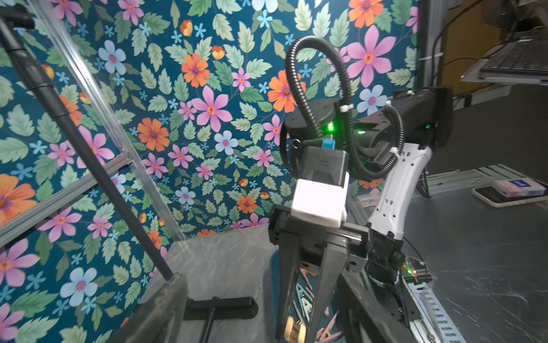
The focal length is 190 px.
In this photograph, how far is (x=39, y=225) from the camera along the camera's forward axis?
1.495 ft

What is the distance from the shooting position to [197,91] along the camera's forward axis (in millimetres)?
600

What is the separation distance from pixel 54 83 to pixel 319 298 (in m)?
0.802

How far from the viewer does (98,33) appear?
55.1 cm

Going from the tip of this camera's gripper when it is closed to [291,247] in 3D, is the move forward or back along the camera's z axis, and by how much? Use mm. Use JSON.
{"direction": "forward", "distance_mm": 88}

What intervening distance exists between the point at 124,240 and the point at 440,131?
93.1 centimetres

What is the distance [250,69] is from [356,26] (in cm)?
30.4

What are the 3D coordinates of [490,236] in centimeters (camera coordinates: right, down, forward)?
(61.1, 16.0, 51.4)

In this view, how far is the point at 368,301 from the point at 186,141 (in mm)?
704

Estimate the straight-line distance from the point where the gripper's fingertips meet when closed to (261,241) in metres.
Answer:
0.673

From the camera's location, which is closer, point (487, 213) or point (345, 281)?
point (345, 281)

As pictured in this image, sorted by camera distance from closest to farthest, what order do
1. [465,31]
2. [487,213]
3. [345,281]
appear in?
[345,281]
[465,31]
[487,213]

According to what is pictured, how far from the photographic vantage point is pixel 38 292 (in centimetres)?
43.8

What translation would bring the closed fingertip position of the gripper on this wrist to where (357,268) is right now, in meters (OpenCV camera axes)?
(0.090, 0.036, 0.090)

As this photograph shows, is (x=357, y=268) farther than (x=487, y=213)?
No

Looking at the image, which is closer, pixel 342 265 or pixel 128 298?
pixel 342 265

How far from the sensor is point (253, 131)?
64.9 cm

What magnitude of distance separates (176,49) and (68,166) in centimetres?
42.5

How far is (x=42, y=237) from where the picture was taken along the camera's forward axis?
1.502 feet

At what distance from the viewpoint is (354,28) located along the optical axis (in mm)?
512

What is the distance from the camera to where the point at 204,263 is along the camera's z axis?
723 millimetres

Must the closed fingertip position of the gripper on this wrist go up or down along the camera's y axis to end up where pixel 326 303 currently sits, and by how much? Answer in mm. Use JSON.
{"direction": "down", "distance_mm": 52}

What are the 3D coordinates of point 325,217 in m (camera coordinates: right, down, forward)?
(0.037, 0.026, 0.118)

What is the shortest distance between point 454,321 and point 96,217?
0.945 meters

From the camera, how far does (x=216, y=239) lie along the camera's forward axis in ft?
2.688

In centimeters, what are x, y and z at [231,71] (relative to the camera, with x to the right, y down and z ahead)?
(-9.7, -28.1, 56.7)

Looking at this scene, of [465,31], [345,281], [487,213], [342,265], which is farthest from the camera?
[487,213]
